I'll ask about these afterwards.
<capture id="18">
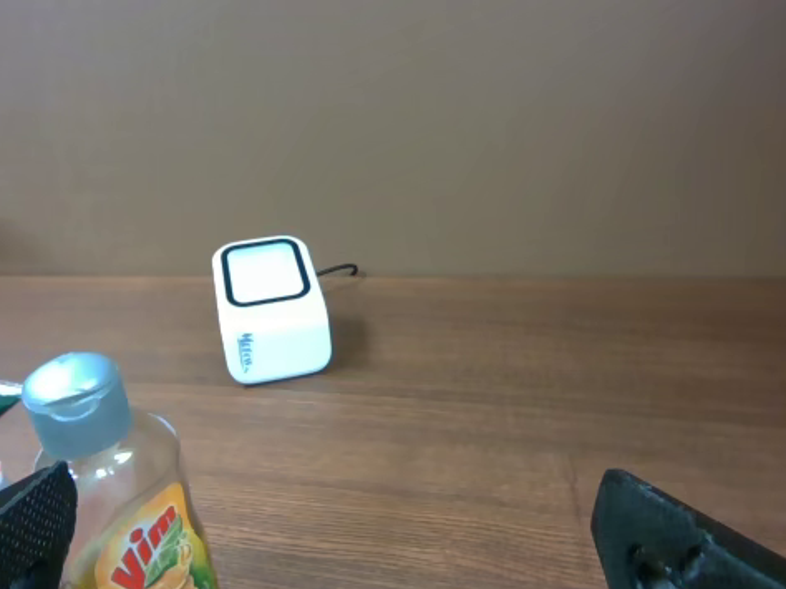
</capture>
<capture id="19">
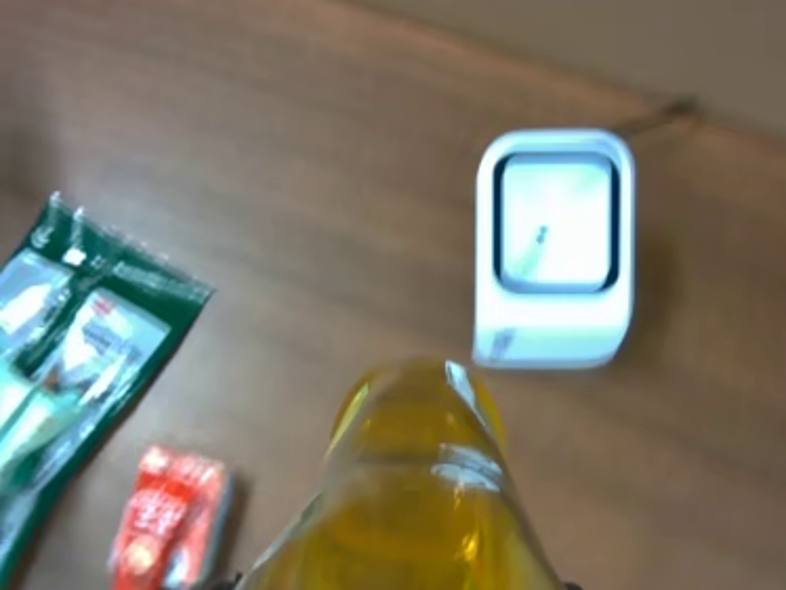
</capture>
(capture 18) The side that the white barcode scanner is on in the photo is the left.
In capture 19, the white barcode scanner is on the right.
